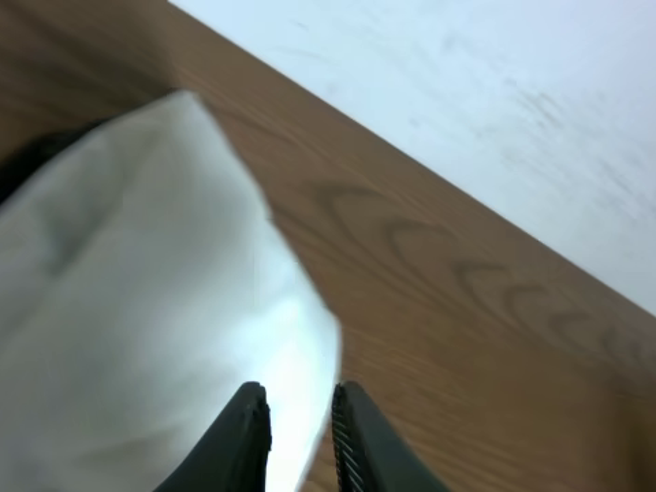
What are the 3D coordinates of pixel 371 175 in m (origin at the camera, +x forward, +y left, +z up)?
(0.476, -0.045, 0.075)

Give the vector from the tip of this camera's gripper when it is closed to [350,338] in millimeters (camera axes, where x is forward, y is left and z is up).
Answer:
(321, -27, -52)

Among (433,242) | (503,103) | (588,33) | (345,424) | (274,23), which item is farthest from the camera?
(433,242)

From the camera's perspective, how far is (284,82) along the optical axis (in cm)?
43.6

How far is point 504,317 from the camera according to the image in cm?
55.8

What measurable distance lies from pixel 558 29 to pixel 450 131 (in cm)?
14.0

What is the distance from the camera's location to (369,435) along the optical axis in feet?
0.232

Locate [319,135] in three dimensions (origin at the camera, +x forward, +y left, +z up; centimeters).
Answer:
(44.7, 0.9, 11.1)

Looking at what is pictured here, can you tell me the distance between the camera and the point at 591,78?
1.241 ft

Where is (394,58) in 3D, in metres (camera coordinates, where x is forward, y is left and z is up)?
(0.396, -0.058, 0.166)

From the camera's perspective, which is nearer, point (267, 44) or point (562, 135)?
point (267, 44)

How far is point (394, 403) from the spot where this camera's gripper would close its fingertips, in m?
0.362

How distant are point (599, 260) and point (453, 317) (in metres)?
0.300

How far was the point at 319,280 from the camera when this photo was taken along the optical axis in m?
0.409

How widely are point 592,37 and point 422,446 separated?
15.03 inches

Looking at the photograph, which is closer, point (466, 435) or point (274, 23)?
point (274, 23)

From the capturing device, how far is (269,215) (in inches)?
15.52

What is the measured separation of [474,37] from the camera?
363mm

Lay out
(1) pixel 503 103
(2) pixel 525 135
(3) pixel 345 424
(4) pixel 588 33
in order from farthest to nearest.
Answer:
(2) pixel 525 135
(1) pixel 503 103
(4) pixel 588 33
(3) pixel 345 424

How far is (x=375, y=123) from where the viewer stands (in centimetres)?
47.7

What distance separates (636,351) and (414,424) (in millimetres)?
507

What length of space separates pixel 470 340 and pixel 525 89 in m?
0.270

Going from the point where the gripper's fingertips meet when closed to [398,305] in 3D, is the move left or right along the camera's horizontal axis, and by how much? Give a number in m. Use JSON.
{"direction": "right", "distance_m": 0.078}

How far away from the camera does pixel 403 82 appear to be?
41.9 centimetres

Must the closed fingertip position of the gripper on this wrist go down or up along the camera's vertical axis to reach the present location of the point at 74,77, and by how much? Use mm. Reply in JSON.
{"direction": "up", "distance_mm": 161}

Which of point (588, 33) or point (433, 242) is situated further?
point (433, 242)

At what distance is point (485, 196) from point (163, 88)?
39.4cm
